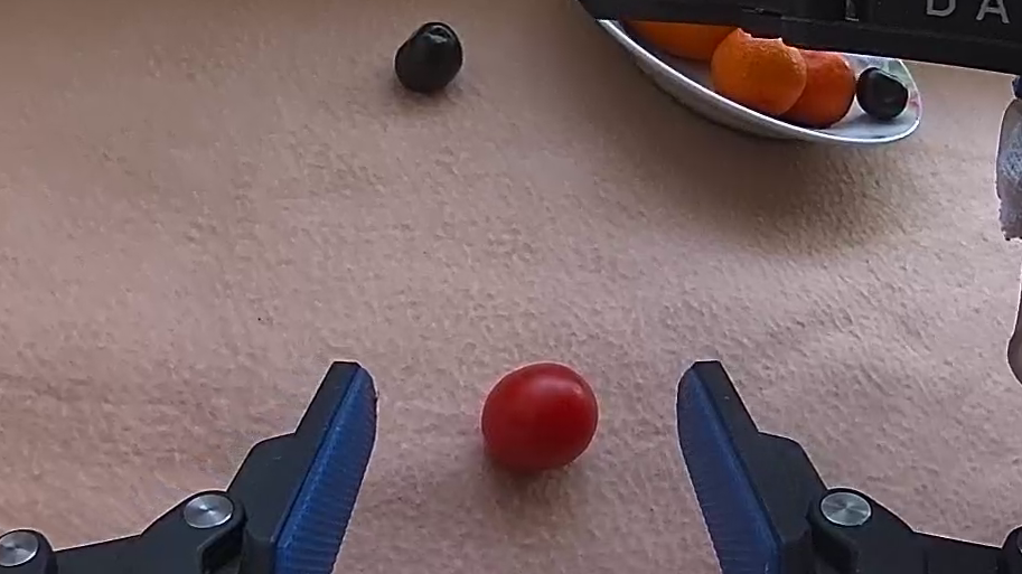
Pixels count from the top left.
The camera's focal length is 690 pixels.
Q1. Suppose the red cherry tomato at column 541, row 417 doesn't move. Would the dark plum have to travel farther from the camera or closer to the camera to reach it?
A) closer B) farther
A1. A) closer

Q2. Is the width of the red cherry tomato at column 541, row 417 too great for fingers that open to 1.5 centimeters?
A) No B) Yes
A2. B) Yes

Q3. Relative to the plate at column 697, row 93, which way is the dark plum in the photo: right or left?
A) right B) left
A3. B) left

Q4. Which way across the photo must the red cherry tomato at column 541, row 417 be dragged so that it reaches the plate at column 697, row 93? Choose right or left.
A) left B) right
A4. B) right

Q5. For the plate at column 697, row 93 to reach the red cherry tomato at column 541, row 417, which depth direction relative to the camera is needed: farther or closer?
A) farther B) closer
A5. B) closer

Q6. To reach the plate at column 697, row 93 in this image, which way should the red cherry tomato at column 541, row 417 go vertically?
A) up B) down
A6. A) up

Q7. Up or down in the image: which way must the red cherry tomato at column 541, row 417 move to reach the dark plum?
A) down B) up
A7. B) up

